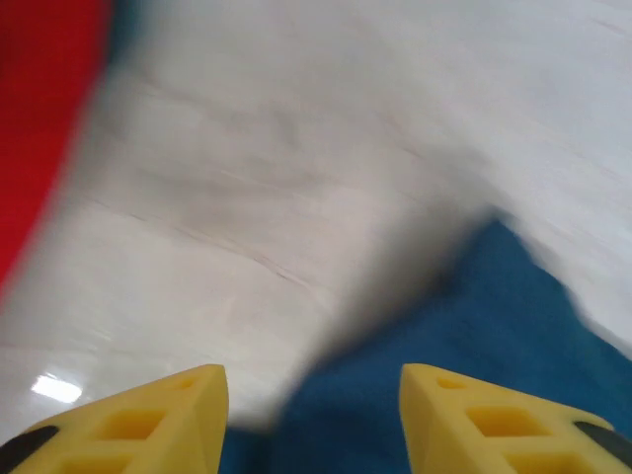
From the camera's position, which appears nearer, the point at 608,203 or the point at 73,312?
the point at 73,312

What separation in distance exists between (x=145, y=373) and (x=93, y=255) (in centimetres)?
4.4

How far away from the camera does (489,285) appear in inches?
5.36

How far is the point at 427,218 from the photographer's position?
0.135 meters

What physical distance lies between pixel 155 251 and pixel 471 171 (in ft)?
0.357

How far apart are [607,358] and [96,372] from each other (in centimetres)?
19.0

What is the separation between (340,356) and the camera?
141 mm

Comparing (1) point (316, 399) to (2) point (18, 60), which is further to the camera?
(1) point (316, 399)

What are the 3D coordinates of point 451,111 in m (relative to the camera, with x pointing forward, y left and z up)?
(0.128, -0.047, 0.042)

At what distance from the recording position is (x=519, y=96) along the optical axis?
0.130 m

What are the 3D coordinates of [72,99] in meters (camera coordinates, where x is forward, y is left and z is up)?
(0.088, 0.054, 0.032)

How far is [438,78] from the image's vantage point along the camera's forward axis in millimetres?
125

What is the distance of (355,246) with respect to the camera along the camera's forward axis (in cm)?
13.3

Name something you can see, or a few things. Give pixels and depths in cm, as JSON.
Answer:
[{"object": "blue cloth", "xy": [474, 345], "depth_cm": 13.6}]

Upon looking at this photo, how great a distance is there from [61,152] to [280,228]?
0.064 meters

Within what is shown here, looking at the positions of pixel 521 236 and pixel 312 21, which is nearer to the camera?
pixel 312 21

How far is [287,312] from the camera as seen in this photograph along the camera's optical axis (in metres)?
0.134

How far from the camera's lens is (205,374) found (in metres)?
0.082
